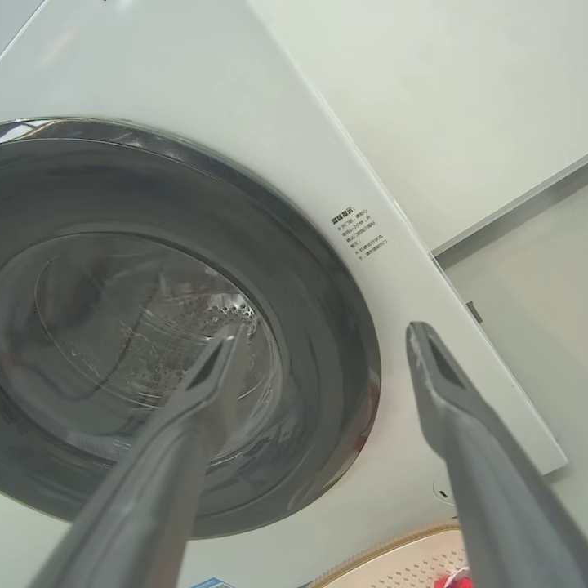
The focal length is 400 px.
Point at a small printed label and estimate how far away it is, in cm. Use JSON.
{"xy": [354, 223], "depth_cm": 36.6}
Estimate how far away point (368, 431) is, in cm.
45.9
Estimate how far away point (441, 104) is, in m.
0.912
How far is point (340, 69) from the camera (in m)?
0.887
